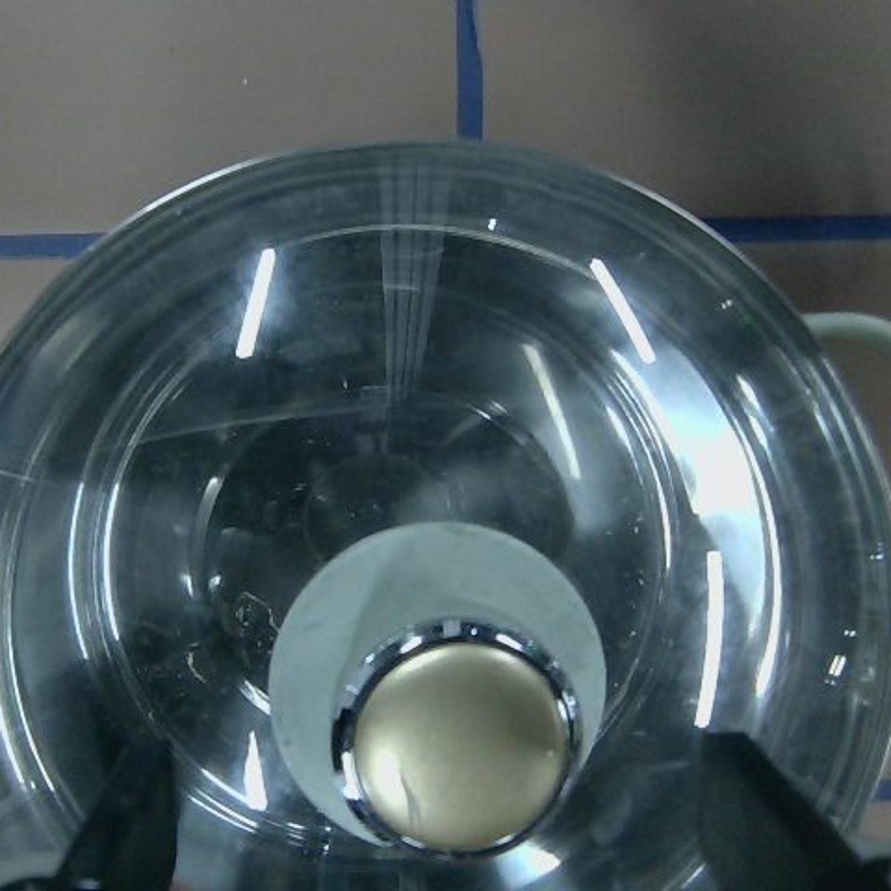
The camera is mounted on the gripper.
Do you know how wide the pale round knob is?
0.04 m.
